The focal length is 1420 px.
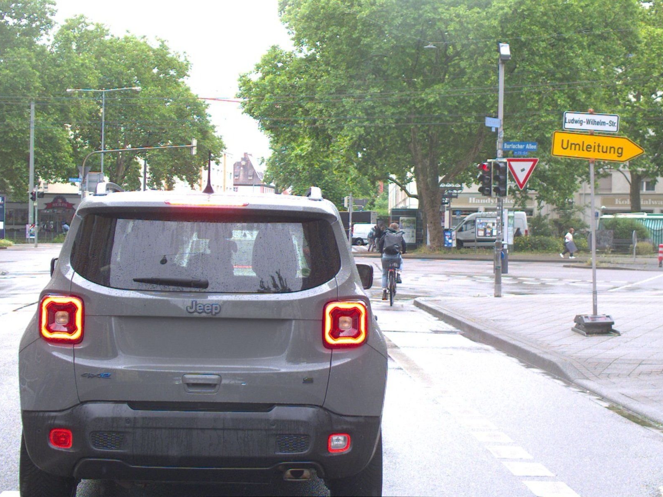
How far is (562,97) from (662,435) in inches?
2467

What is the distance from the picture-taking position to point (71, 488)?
21.0 feet

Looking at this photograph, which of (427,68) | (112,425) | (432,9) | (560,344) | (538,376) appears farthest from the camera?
(427,68)

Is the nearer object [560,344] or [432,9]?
[560,344]

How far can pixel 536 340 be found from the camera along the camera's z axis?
61.3 feet

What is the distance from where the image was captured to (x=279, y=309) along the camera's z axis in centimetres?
645

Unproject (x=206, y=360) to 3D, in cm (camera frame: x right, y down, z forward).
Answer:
(-57, 51, 646)

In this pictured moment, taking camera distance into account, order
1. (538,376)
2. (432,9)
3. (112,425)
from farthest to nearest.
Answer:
(432,9)
(538,376)
(112,425)

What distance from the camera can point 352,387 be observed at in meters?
6.54

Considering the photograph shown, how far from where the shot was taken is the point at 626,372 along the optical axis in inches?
580

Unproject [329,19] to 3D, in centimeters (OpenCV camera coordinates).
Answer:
(-11, -1200, 7490)

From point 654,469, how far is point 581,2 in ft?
219

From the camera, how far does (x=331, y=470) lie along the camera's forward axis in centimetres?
645

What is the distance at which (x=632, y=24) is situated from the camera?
76289 millimetres

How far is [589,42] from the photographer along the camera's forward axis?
241 ft

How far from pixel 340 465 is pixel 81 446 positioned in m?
1.18

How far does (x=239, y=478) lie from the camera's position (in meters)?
6.48

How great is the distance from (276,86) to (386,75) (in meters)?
6.60

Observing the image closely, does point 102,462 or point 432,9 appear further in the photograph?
point 432,9

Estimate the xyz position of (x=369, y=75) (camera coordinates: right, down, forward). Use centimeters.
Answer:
(202, -917, 7603)

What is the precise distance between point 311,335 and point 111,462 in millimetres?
1065

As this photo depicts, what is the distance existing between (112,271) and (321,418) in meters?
1.17

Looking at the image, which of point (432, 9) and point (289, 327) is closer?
point (289, 327)
